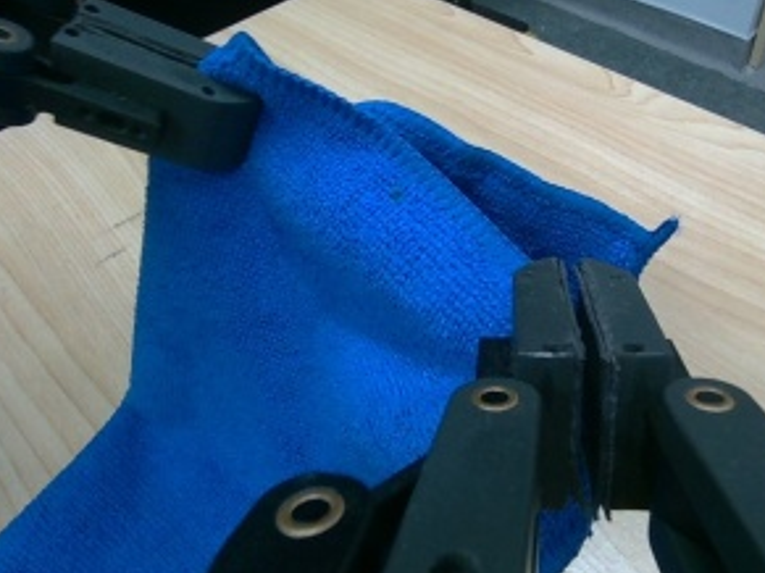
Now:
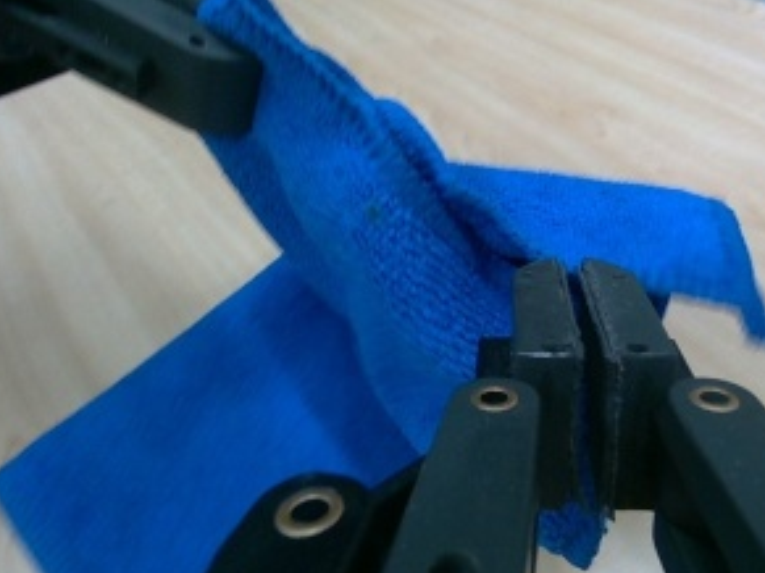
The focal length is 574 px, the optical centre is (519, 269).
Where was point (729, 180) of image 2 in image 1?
hidden
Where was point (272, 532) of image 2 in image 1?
on the gripper
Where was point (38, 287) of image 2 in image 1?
out of view
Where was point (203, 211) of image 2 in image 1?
[1, 394]
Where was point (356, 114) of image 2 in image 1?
moved
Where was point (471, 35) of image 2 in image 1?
hidden
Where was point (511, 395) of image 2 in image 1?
on the gripper
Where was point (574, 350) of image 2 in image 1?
on the gripper
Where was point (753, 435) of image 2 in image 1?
on the gripper
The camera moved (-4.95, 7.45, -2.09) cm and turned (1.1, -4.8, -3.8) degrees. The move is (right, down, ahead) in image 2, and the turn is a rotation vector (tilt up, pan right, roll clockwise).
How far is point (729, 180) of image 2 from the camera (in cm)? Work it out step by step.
In image 1: hidden, so can't triangulate
Estimated depth ≈ 27.7 cm
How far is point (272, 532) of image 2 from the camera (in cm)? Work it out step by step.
In image 1: it moves with the camera, so can't triangulate
Estimated depth ≈ 5.1 cm
